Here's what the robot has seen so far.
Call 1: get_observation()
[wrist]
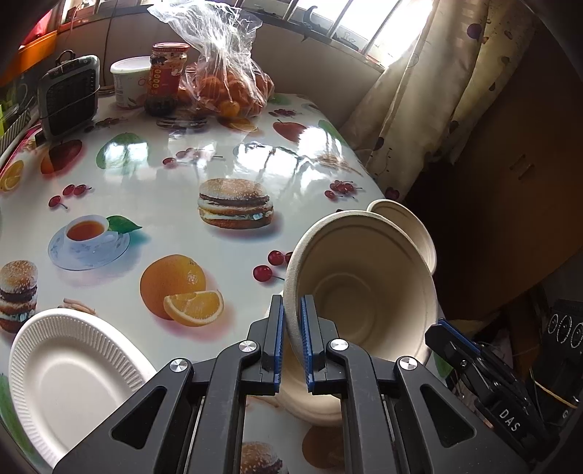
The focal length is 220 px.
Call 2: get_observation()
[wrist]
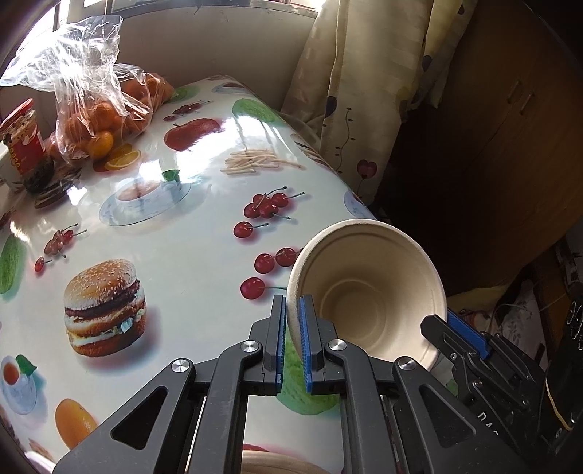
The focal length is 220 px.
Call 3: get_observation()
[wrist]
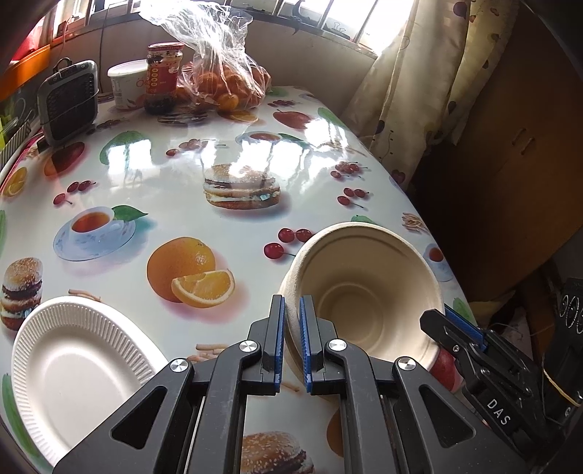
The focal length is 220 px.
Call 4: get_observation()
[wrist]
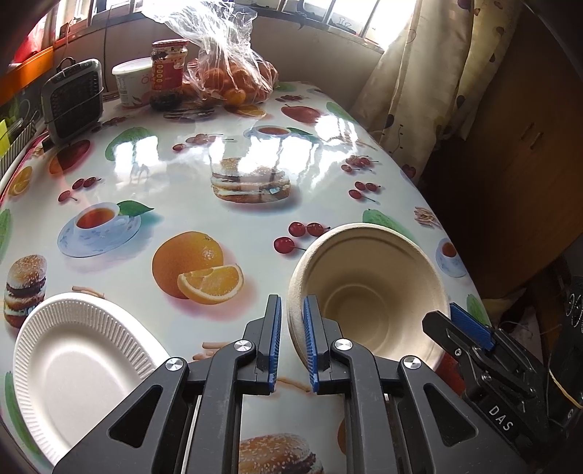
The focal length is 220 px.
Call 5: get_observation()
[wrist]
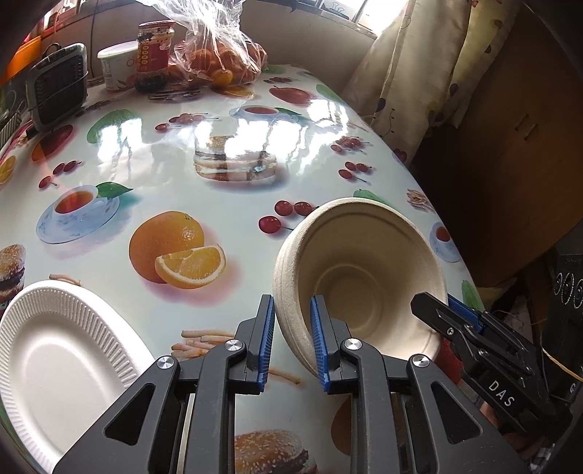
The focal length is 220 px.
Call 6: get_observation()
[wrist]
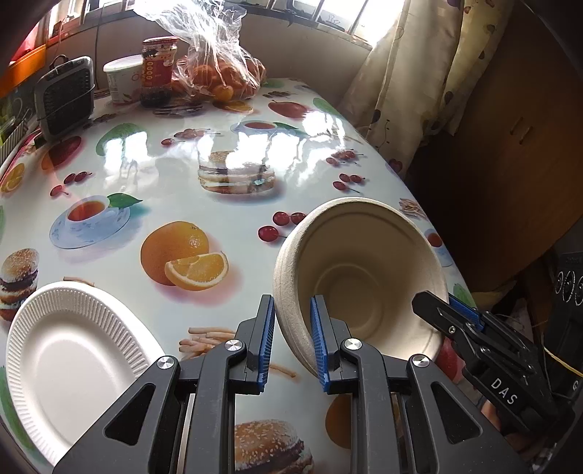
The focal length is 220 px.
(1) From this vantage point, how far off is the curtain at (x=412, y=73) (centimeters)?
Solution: Approximately 37.5cm
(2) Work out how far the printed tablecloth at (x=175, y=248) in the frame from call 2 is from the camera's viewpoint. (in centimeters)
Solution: Approximately 18.1cm
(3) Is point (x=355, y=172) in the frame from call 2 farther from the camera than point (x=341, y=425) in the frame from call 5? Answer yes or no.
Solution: Yes
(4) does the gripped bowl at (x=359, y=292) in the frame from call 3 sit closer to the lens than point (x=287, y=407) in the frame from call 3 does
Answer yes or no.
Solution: No
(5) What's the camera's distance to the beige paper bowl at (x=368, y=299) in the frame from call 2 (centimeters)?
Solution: Approximately 18.5cm
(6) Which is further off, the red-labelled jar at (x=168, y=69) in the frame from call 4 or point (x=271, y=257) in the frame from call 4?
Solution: The red-labelled jar at (x=168, y=69) in the frame from call 4
